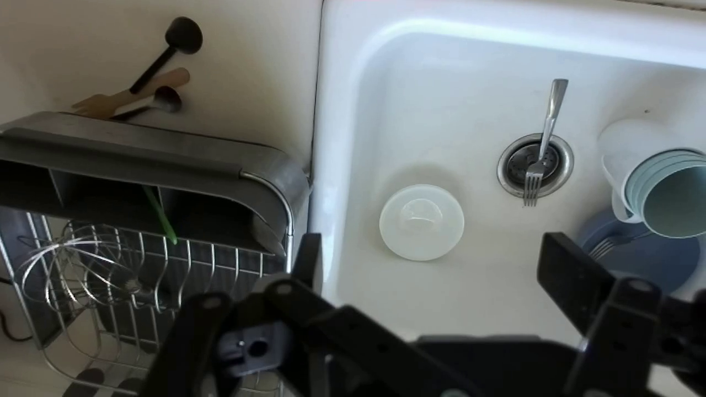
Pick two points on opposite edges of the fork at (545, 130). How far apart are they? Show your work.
True size ≈ 20.4 cm
Opposite edges: (526, 205), (560, 78)
Apparent size = √((560 - 526)² + (205 - 78)²) = 131 px
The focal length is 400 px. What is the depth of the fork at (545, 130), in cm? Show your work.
Depth = focal length × true size / apparent size = 400 × 20.4 / 131 = 62.3 cm
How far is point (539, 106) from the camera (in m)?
0.592
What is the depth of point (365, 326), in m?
0.091
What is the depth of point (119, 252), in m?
0.557
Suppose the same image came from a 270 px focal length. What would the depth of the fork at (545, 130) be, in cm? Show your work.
Depth = focal length × true size / apparent size = 270 × 20.4 / 131 = 42.0 cm
